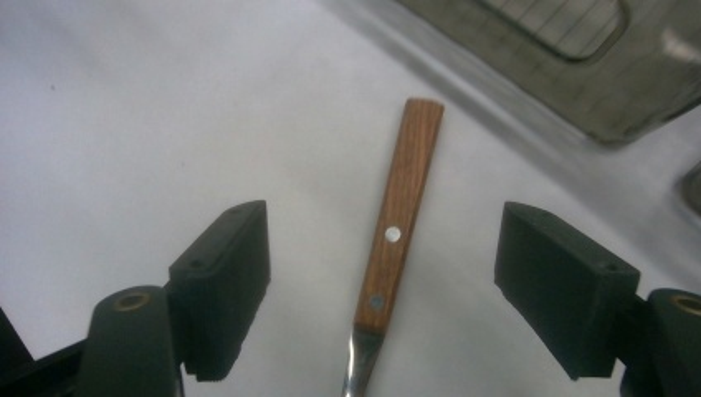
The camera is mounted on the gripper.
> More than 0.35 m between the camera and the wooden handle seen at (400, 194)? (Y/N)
N
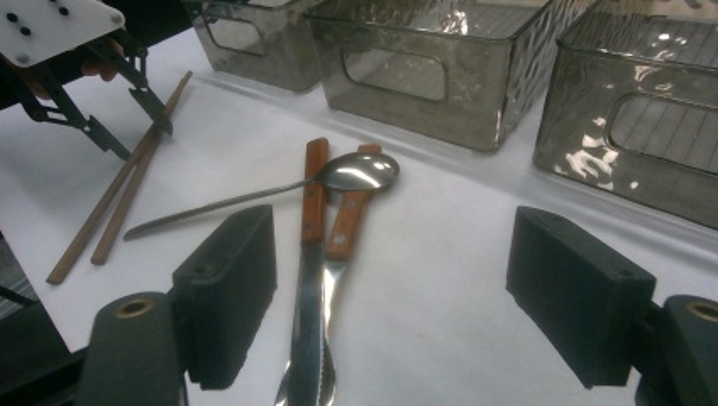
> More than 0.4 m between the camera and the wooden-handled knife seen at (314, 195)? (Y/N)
N
